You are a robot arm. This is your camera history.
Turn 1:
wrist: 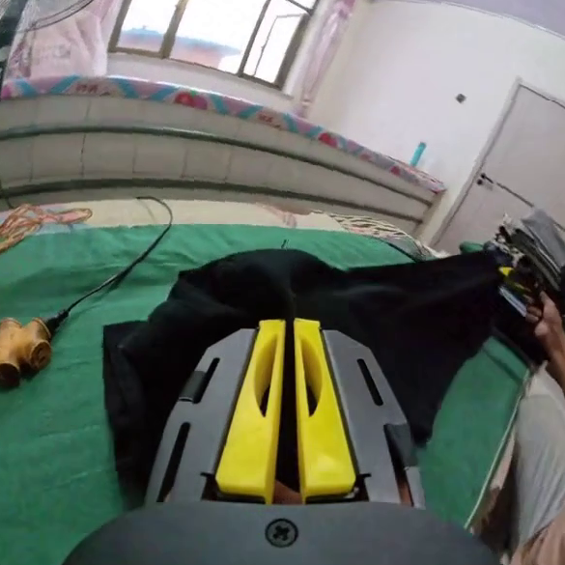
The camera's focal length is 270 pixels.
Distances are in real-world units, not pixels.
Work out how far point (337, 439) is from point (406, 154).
~325.9 cm
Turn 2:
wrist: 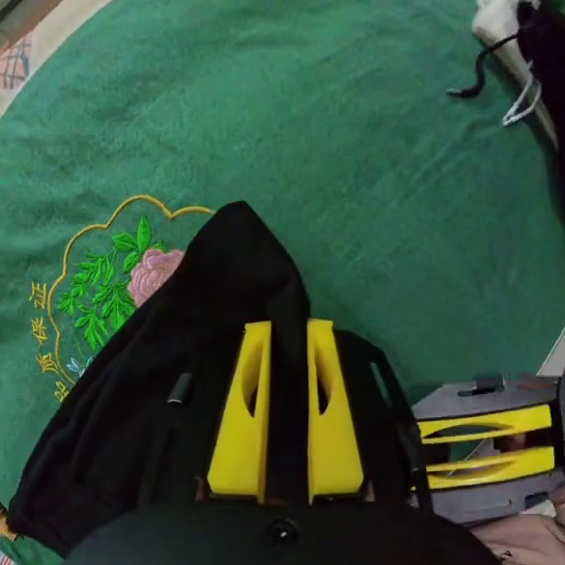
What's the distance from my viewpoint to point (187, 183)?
~22.4 cm
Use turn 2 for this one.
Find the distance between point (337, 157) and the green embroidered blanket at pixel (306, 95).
~6.9 cm
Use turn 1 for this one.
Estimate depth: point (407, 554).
~3.2 cm
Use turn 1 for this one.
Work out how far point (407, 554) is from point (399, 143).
~336.5 cm
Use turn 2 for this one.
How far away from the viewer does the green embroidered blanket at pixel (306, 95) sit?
~22.6 cm
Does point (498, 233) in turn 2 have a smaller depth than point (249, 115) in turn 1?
yes
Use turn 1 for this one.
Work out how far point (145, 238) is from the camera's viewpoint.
~51.8 cm
